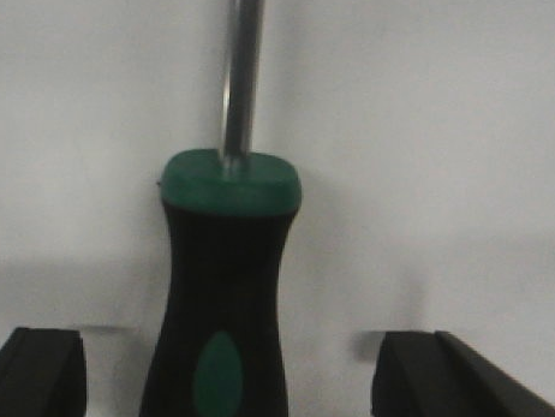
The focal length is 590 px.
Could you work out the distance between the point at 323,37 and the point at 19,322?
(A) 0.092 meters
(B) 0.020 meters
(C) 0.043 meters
(A)
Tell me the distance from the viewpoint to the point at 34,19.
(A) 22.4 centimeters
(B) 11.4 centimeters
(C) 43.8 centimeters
(B)
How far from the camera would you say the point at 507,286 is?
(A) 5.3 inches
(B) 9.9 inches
(A)
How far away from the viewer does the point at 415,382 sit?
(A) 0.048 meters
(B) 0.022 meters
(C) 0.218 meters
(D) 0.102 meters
(D)
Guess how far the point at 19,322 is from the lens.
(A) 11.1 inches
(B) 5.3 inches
(B)
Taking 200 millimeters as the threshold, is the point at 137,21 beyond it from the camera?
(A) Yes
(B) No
(B)
